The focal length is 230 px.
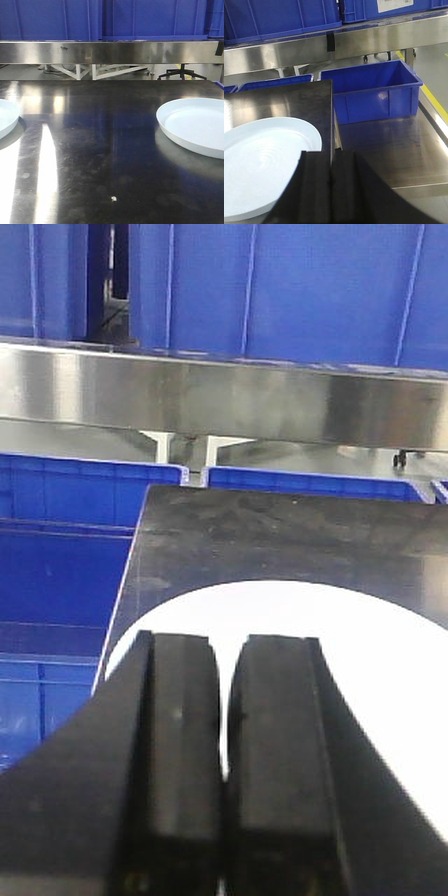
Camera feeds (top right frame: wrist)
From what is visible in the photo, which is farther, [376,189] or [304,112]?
[304,112]

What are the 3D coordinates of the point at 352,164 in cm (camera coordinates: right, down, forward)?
(0.7, 2.3, 10.4)

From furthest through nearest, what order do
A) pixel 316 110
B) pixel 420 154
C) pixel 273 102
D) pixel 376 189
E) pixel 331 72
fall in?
pixel 331 72 > pixel 420 154 > pixel 273 102 > pixel 316 110 > pixel 376 189

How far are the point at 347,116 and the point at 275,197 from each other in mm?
859

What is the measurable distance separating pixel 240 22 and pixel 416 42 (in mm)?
485

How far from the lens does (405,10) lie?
0.667 m

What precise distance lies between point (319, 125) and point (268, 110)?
13.9 cm

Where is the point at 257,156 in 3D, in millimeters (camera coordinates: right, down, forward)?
(-112, 64, 335)

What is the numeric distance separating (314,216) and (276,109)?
0.406 metres

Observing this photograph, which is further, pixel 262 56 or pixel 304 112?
pixel 262 56

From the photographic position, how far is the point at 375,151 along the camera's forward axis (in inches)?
37.33

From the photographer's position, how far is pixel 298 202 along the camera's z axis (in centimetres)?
8.2

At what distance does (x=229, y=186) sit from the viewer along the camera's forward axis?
0.964 feet

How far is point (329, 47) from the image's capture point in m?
0.514

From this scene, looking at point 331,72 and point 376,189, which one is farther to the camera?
point 331,72

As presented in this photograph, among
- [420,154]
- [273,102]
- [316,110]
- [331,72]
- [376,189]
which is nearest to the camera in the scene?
[376,189]

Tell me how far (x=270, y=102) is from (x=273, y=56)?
11.2 centimetres

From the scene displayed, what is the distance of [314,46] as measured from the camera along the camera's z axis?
514mm

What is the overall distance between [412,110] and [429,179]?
1.373 ft

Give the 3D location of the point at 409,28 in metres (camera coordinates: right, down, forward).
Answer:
(0.154, -0.176, 0.495)

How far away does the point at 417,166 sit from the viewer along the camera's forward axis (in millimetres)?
838

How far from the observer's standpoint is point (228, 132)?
1.207 feet

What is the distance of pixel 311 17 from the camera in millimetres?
656
